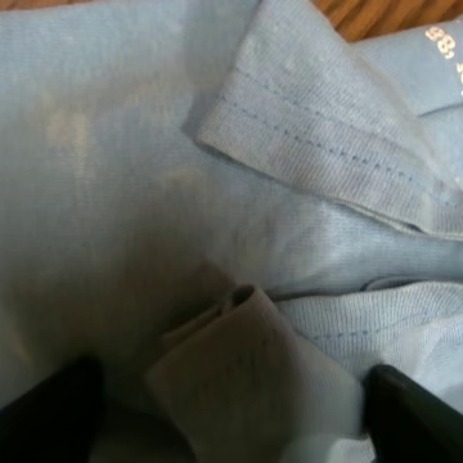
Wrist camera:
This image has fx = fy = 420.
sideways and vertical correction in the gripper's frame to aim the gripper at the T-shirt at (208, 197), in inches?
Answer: Left 0.2 inches and up 1.5 inches
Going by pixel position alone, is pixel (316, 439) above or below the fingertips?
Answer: Below
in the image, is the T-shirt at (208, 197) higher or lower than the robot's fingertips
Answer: Higher
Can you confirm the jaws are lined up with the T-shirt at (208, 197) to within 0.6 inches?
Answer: No
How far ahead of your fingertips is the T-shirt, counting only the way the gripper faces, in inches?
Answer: 0.7 inches
